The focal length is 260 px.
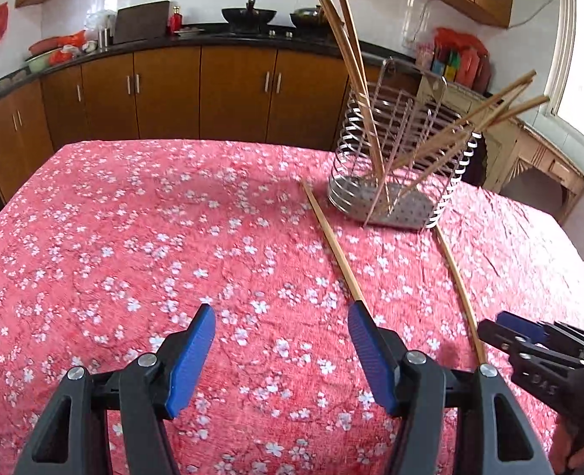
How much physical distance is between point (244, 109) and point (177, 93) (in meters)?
0.371

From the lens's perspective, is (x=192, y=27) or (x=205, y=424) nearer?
(x=205, y=424)

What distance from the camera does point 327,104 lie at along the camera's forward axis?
1249 millimetres

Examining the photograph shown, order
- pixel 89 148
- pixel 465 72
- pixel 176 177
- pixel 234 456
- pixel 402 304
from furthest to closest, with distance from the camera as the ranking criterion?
pixel 465 72, pixel 89 148, pixel 176 177, pixel 402 304, pixel 234 456

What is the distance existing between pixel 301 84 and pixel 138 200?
119.6cm

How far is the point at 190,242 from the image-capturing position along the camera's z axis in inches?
8.40

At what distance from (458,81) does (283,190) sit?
1.859 meters

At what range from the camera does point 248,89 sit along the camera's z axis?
3.819 ft

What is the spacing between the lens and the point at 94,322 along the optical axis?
14.2cm

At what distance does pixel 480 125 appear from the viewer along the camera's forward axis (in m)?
0.199

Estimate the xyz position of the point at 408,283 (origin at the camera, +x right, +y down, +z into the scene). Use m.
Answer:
(0.106, 0.041, 0.220)

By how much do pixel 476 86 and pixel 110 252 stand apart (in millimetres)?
2113

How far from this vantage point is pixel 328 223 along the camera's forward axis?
10.26 inches

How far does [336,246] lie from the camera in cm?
23.1

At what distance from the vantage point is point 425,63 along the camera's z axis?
1.409 meters

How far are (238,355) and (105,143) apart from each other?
1.262ft

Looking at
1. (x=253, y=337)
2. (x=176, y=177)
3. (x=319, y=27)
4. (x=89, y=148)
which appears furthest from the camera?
(x=319, y=27)

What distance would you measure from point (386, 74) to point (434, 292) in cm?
133.5

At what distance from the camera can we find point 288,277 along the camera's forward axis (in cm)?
20.5

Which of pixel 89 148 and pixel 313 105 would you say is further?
pixel 313 105

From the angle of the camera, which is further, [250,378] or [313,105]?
[313,105]

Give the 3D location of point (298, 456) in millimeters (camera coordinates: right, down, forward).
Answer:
(5, 123, 110)

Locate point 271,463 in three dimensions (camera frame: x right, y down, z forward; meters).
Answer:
(-0.010, 0.125, 0.105)
